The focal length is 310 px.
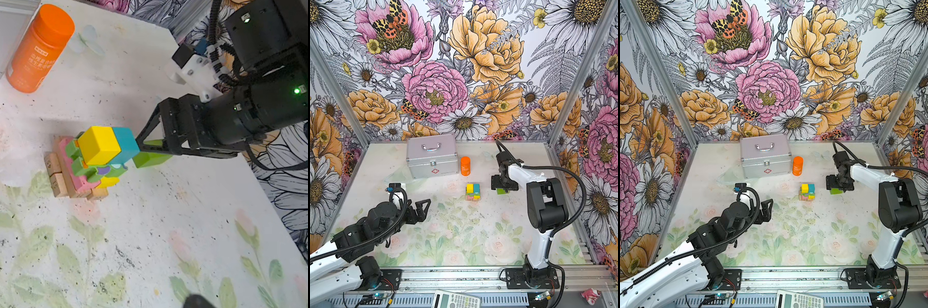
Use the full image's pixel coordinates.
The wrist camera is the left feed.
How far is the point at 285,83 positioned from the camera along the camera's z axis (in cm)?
37.8

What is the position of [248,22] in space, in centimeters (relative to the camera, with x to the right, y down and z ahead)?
(9.1, -13.2, 38.6)

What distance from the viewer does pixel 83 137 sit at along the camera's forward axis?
0.344 metres

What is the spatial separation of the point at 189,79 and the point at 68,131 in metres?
0.177

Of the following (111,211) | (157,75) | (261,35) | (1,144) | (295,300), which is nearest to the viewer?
(1,144)

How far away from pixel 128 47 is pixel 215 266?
42.0 cm

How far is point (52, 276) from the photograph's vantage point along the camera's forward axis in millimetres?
321

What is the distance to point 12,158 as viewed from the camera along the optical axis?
34.9 centimetres

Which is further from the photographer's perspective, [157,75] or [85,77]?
[157,75]

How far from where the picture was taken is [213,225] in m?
0.571

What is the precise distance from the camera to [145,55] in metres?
0.711

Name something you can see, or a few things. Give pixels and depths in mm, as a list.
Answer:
- teal cube (128, 142): 368 mm
- yellow cube (98, 145): 332 mm

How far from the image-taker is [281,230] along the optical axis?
71.2 cm

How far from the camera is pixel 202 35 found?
3.011 feet

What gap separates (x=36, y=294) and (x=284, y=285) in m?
0.447

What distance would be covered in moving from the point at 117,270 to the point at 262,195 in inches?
16.62

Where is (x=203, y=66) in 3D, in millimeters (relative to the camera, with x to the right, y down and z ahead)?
(59, -112, 470)

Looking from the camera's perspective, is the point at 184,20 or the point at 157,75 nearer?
the point at 157,75
